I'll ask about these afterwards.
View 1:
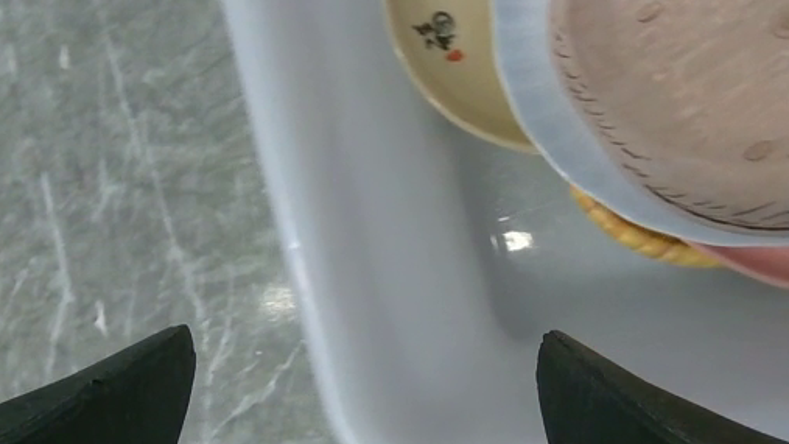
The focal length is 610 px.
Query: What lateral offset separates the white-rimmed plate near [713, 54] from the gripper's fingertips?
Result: 12.1 cm right
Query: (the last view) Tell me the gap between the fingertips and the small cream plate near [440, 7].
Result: Approximately 19.2 cm
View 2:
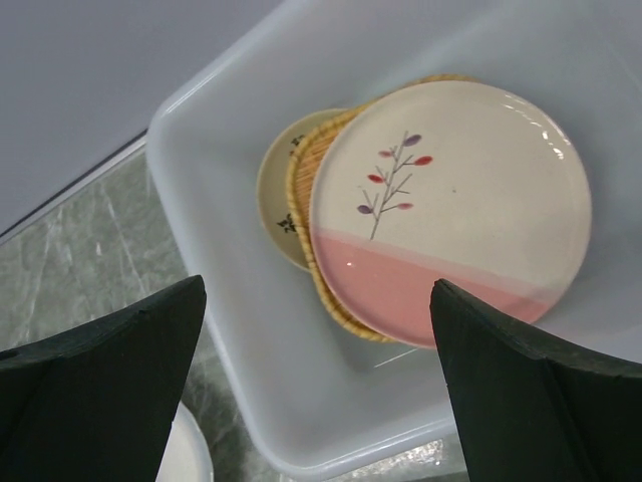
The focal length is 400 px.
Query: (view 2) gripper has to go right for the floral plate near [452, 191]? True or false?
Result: True
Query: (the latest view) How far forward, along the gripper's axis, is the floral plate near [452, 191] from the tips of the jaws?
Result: Approximately 14.3 cm
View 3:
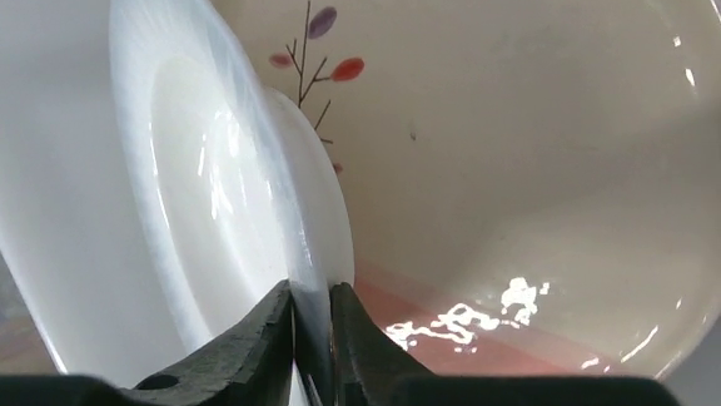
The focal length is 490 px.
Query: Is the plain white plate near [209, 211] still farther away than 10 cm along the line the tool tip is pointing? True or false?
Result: False
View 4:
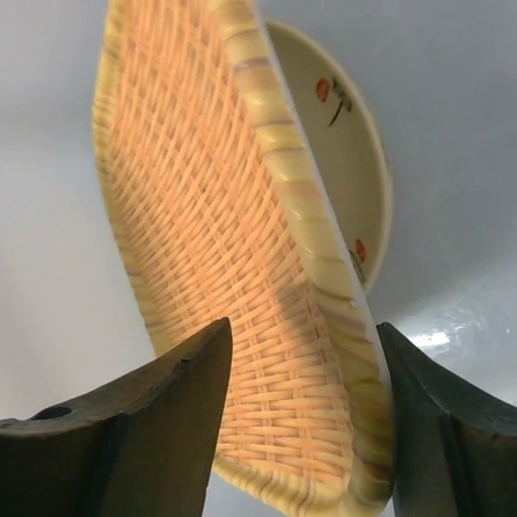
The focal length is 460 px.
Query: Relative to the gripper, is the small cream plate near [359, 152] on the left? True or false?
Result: False
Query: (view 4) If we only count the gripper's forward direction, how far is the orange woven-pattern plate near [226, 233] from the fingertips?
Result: Approximately 3.5 cm
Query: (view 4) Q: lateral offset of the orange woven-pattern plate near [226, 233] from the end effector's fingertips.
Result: 2.7 cm left
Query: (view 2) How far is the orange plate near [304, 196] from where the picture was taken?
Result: Approximately 34.8 cm
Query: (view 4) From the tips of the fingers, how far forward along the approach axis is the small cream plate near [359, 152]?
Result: Approximately 8.9 cm
